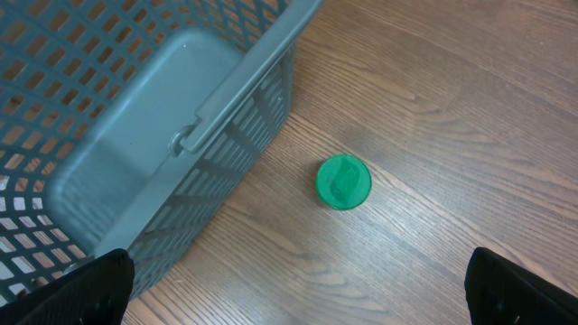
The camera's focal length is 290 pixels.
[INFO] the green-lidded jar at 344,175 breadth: 6.5cm
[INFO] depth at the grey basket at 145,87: 44.5cm
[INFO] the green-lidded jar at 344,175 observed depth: 35.0cm
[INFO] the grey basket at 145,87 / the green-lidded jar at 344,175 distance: 32.7cm
